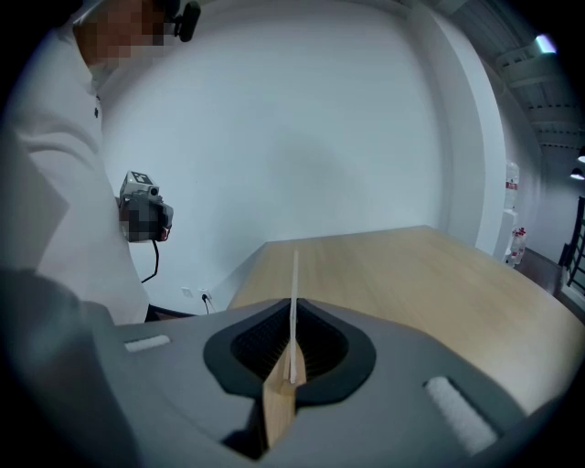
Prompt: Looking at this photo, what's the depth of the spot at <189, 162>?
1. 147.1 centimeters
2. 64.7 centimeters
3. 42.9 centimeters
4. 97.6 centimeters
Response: 2. 64.7 centimeters

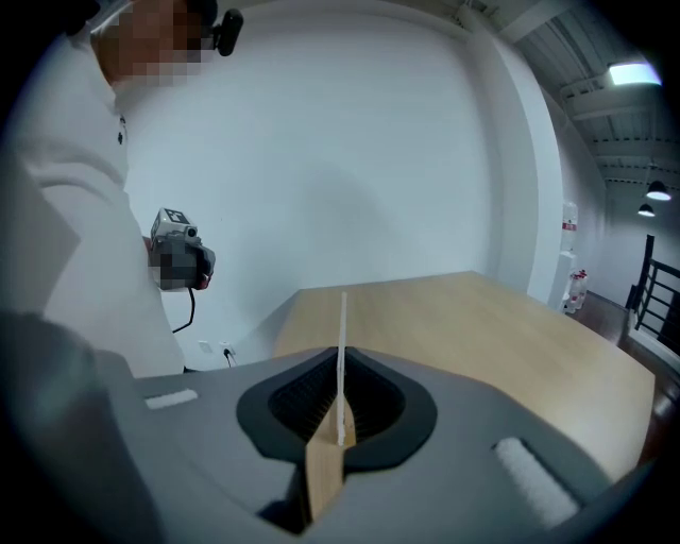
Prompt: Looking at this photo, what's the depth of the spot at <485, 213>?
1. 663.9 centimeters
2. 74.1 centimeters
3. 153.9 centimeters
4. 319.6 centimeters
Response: 2. 74.1 centimeters

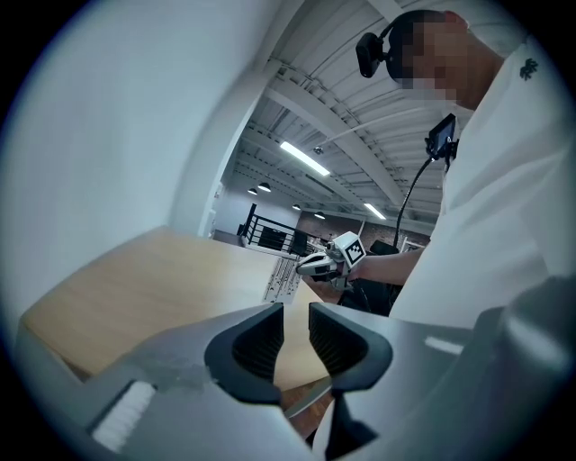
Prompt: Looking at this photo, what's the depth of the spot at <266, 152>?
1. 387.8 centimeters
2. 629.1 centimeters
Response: 1. 387.8 centimeters

